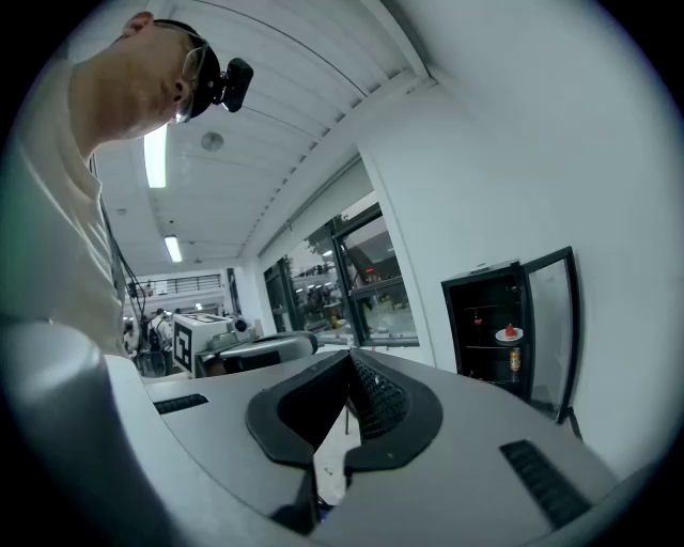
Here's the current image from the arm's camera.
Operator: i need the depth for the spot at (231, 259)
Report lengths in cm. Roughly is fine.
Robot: 373 cm
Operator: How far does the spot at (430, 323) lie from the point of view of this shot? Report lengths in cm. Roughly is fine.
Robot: 114 cm
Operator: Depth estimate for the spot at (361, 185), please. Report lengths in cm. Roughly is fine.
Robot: 166 cm
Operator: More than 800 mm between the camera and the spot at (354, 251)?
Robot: yes
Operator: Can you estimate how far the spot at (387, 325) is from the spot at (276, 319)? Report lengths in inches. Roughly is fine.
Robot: 110 in
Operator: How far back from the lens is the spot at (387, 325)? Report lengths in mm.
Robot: 1801 mm
